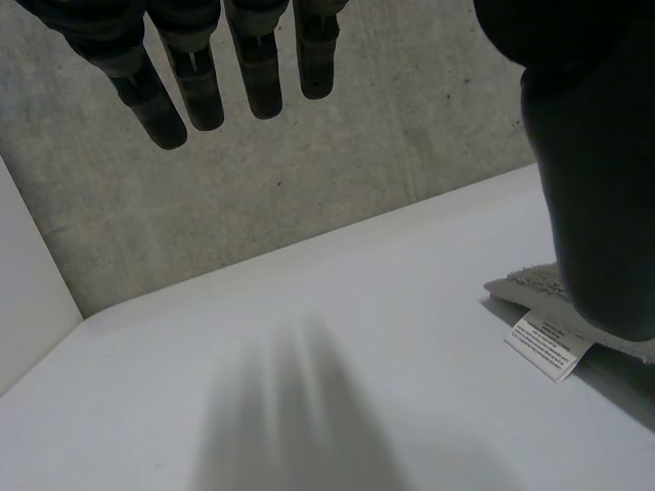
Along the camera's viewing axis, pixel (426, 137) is 665 mm out.
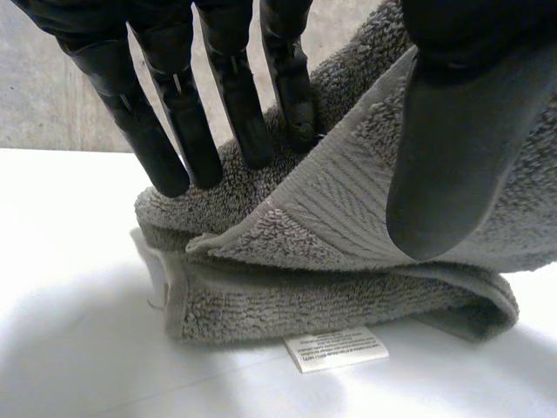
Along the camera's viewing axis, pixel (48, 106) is 517 mm out.
